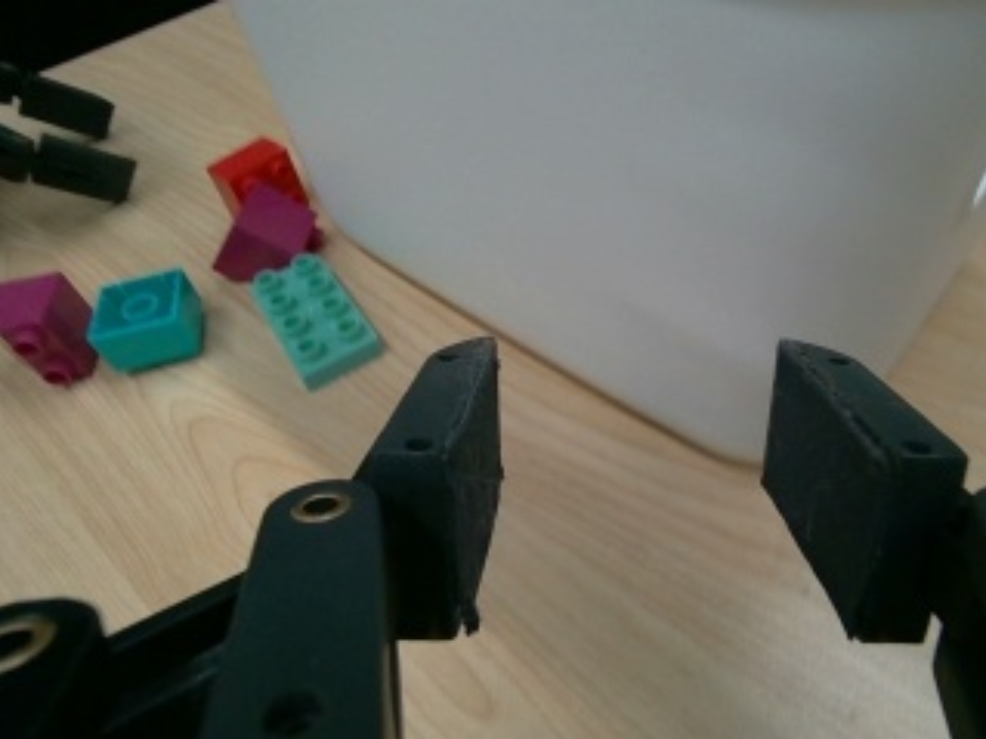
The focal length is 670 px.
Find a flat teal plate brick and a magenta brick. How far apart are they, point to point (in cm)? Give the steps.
Flat teal plate brick: at (316, 316), depth ≈ 26.3 cm
Magenta brick: at (267, 230), depth ≈ 28.0 cm
Gap across the image ≈ 4.7 cm
Depth gap = 28.0 − 26.3 = 1.7 cm
Distance = √(gap across the image² + depth gap²) = √(4.7² + 1.7²) = 5.0 cm
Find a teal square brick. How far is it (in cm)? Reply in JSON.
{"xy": [149, 316], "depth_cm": 25.5}
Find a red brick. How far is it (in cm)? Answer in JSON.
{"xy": [258, 168], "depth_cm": 30.1}
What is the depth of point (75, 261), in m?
0.32
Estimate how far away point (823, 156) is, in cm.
12.0
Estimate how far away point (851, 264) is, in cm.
13.7
